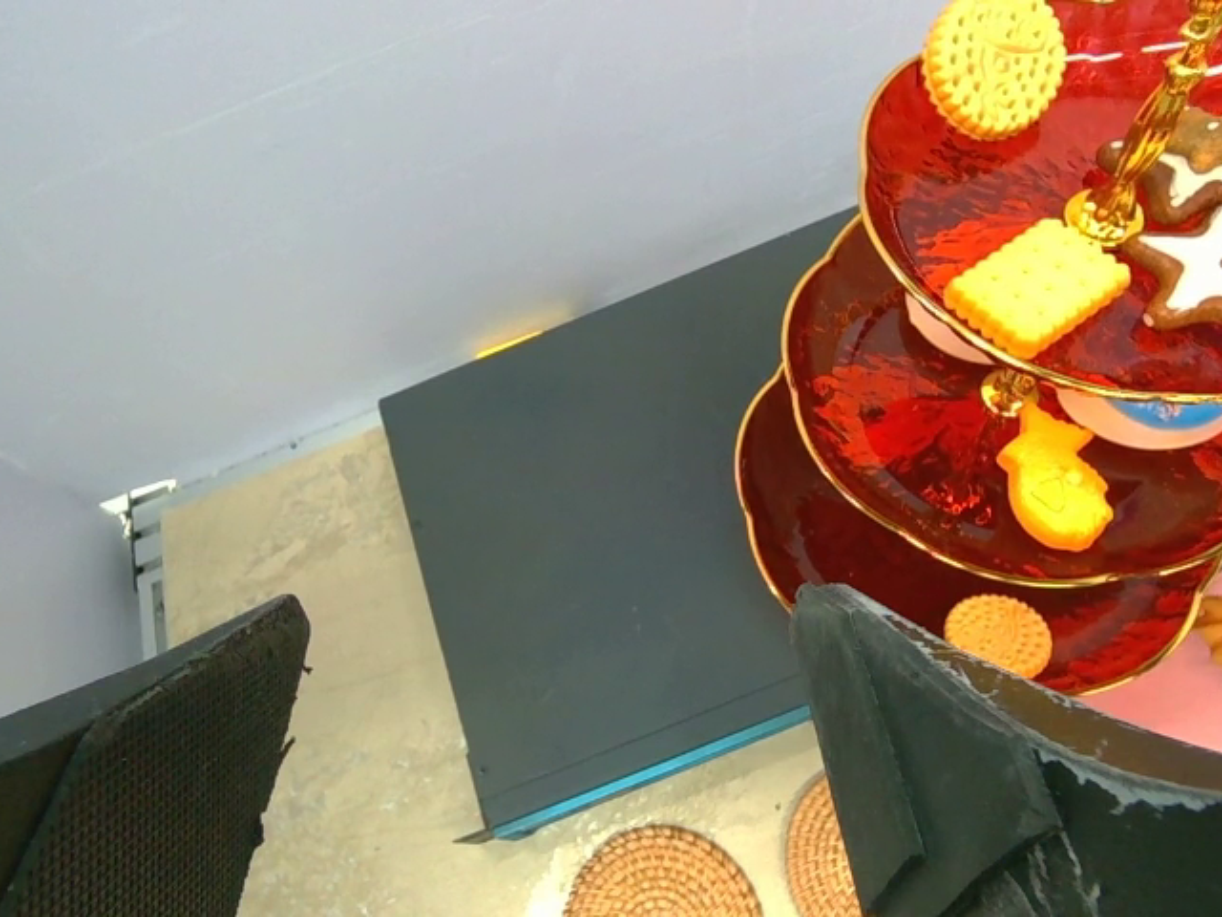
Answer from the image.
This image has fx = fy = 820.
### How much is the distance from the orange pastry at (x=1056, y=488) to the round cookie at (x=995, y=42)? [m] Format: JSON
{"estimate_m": 0.162}

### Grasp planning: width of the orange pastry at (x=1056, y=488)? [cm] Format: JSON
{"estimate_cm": 3.4}

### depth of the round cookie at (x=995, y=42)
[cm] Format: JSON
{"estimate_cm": 26.6}

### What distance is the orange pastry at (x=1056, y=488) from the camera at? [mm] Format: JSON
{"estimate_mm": 317}

